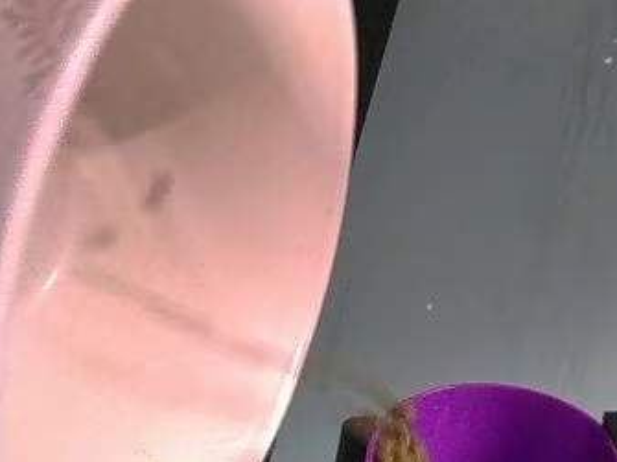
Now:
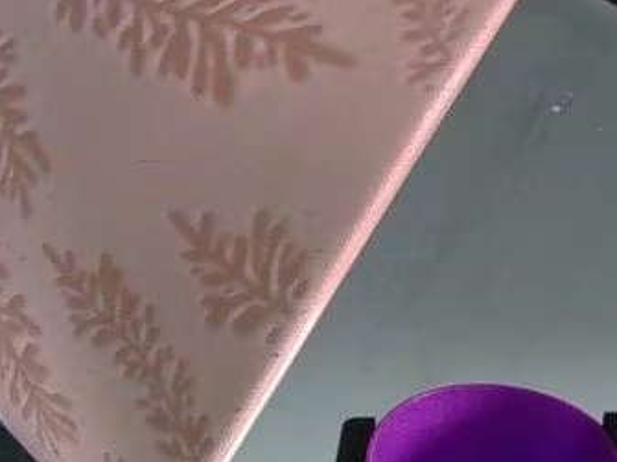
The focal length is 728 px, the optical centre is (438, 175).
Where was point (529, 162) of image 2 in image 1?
[601, 121]
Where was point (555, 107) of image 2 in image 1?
[607, 59]
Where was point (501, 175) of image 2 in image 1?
[578, 144]
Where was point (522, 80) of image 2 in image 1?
[564, 45]
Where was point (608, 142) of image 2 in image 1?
out of view
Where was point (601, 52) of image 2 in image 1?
out of view
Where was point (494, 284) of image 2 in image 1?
[608, 251]
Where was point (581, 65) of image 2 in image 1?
out of view
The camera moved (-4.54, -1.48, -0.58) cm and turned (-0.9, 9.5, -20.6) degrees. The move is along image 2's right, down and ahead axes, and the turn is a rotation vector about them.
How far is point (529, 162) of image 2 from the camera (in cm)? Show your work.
Match in image 1: (601, 121)
Lens distortion: small
Without the rotation = (601, 121) rotated by (0.9, -9.5, 20.6) degrees = (491, 149)
Parallax in x = 491 - 529 = -38 px
Pixels from centre = 491 - 438 = 53 px
Depth = (focal length · move right - pixels from centre · move ahead) / parallax = (728 · (-4.54) - 53 · (-0.58)) / (-38) = (-3305.12 - (-30.74)) / (-38) = -3274.38 / (-38) = 86.2 cm
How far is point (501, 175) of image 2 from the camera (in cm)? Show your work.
Match in image 1: (578, 144)
Lens distortion: small
Without the rotation = (578, 144) rotated by (0.9, -9.5, 20.6) degrees = (462, 163)
Parallax in x = 462 - 501 = -39 px
Pixels from centre = 462 - 438 = 24 px
Depth = (focal length · move right - pixels from centre · move ahead) / parallax = (728 · (-4.54) - 24 · (-0.58)) / (-39) = (-3305.12 - (-13.92)) / (-39) = -3291.2 / (-39) = 84.4 cm
